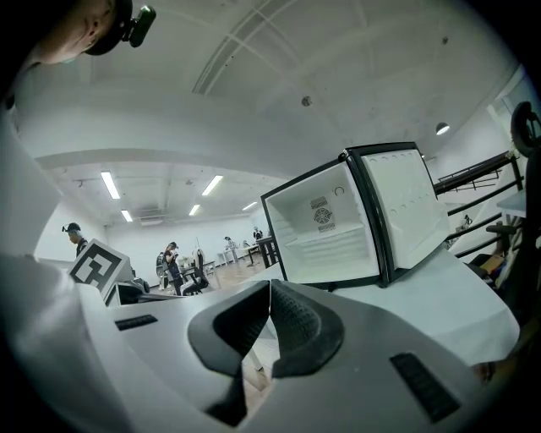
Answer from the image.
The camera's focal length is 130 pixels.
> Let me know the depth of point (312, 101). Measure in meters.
About 1.60 metres from the camera.
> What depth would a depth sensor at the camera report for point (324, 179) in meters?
Roughly 0.49 metres.
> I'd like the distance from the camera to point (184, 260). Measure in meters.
Close to 2.53 metres.
